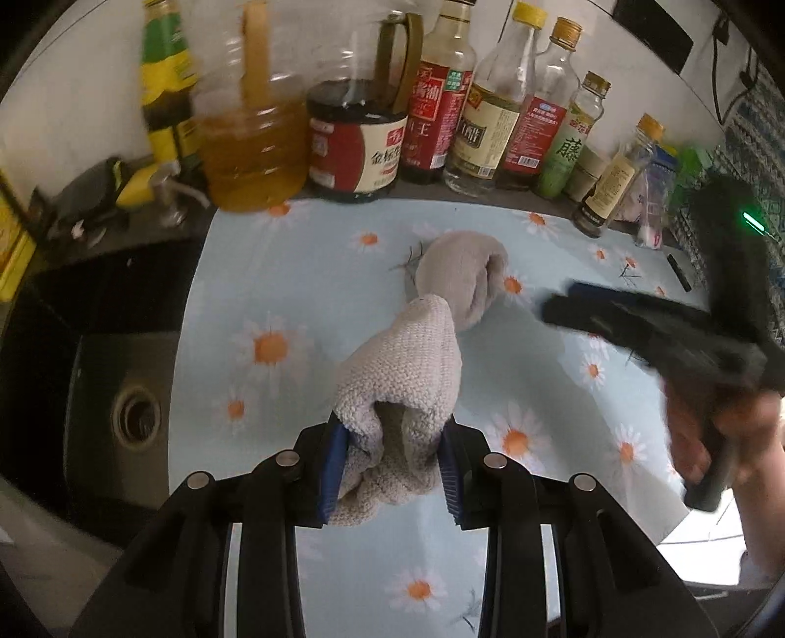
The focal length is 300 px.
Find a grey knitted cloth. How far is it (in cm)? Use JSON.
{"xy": [396, 395], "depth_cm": 9.1}
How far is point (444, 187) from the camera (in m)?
0.34
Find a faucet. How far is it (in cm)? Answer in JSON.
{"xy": [165, 187], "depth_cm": 21.8}
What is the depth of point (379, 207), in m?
0.30
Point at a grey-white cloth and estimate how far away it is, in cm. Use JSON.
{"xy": [461, 269], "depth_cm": 21.2}
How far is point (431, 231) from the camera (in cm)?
29.4
